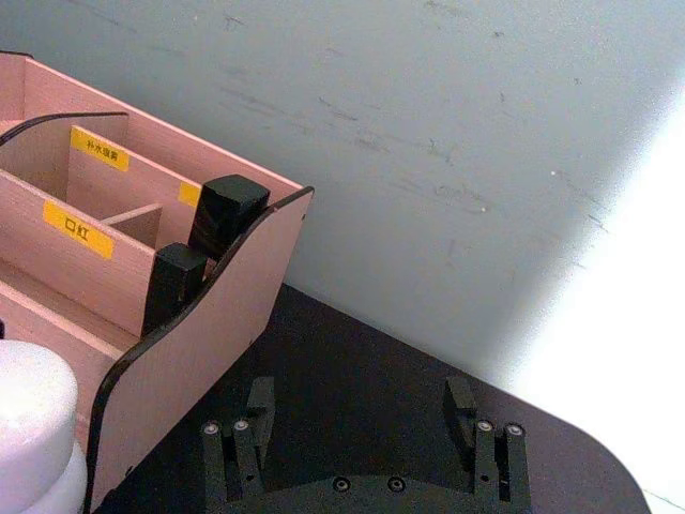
- camera range gap point (201, 91) over point (219, 235): 17.8 cm
- depth reading for point (544, 348): 41.1 cm
- camera-to-point (356, 202) distance: 41.1 cm
- point (47, 224) range from camera: 24.4 cm
